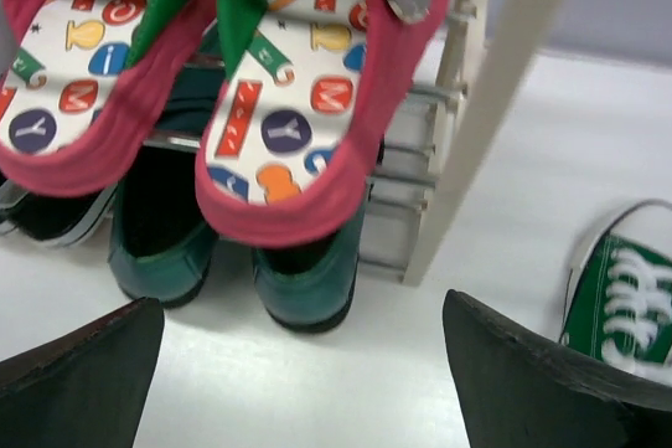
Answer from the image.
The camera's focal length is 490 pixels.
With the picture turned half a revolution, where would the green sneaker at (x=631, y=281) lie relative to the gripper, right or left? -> left
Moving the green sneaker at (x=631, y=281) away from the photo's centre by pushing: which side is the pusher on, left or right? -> left
